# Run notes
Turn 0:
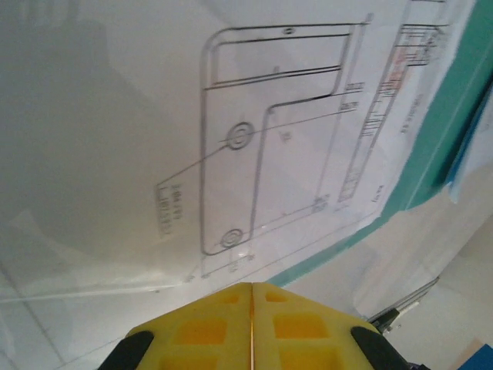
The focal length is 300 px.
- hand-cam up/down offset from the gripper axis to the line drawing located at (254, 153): Up 40 mm
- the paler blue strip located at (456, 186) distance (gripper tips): 229 mm
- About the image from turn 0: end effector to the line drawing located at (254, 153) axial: 18 mm
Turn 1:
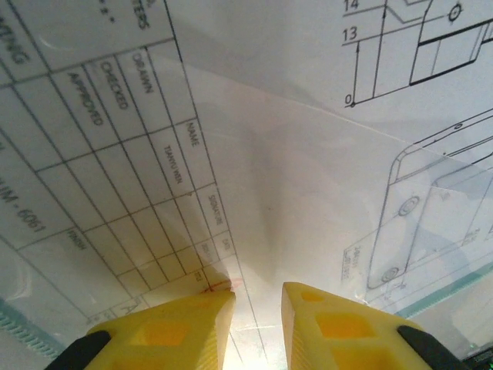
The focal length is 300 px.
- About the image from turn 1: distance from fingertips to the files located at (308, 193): 37 mm
